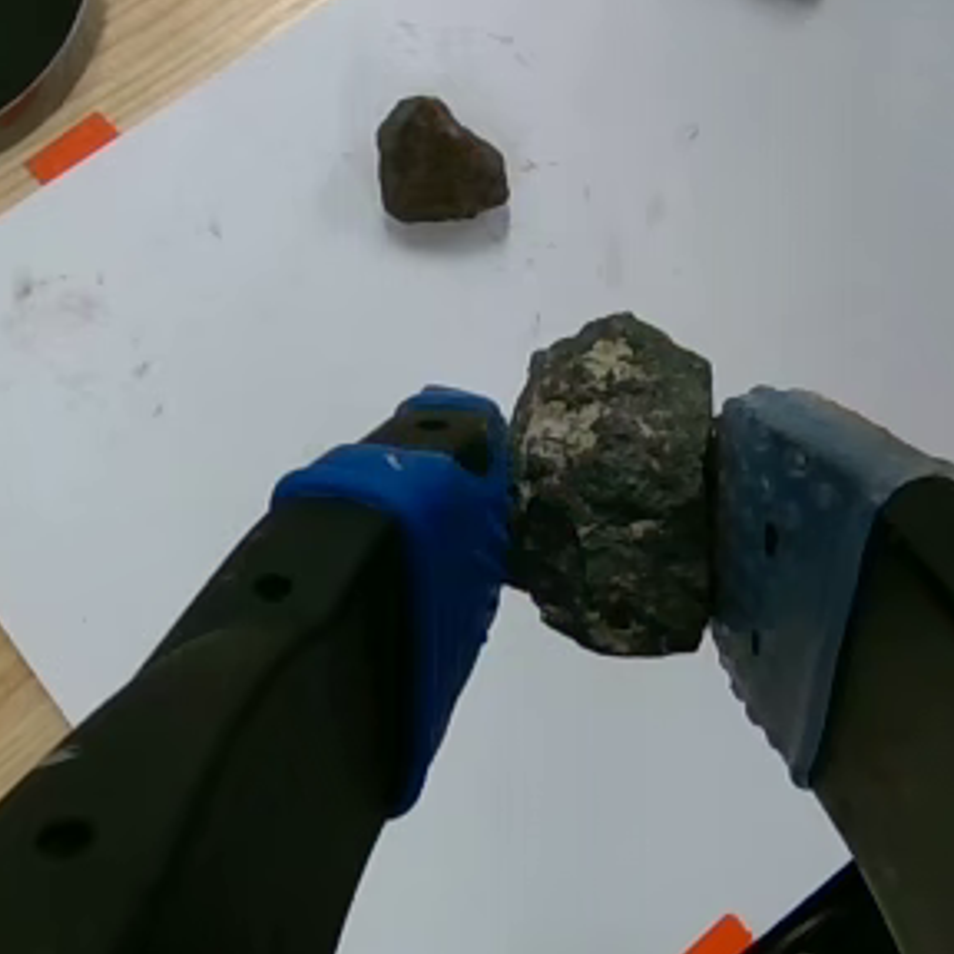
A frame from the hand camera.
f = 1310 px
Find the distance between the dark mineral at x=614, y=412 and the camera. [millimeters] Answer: 138 millimeters.
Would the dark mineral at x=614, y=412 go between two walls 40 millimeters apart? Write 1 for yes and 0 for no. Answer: 1
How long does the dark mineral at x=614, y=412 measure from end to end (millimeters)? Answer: 37 millimeters.
